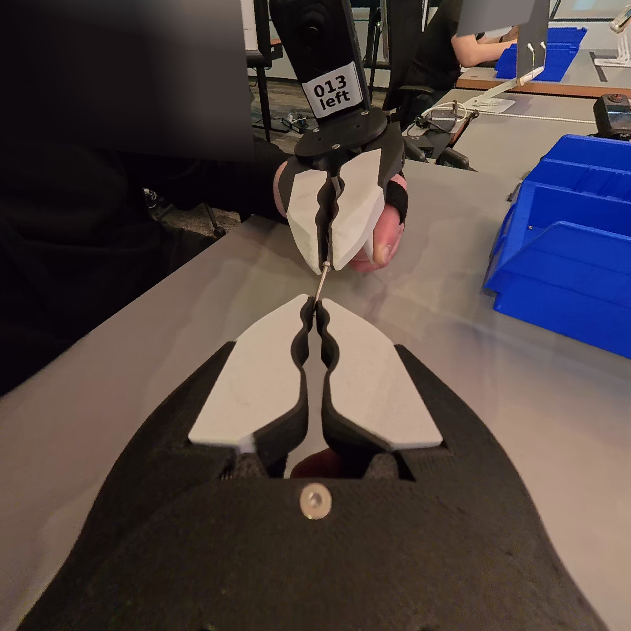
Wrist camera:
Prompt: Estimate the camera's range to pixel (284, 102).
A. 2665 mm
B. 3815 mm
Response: B.

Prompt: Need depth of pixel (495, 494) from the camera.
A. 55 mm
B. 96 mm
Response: A.

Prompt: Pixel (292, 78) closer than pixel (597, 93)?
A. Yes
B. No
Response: B.

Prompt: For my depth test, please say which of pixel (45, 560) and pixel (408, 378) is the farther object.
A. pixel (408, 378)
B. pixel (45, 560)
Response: B.

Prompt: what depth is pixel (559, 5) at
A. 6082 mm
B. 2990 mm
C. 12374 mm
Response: B.

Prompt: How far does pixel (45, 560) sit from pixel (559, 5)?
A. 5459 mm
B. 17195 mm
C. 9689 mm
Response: A.

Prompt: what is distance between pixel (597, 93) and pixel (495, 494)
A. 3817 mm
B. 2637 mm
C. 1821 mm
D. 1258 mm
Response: C.

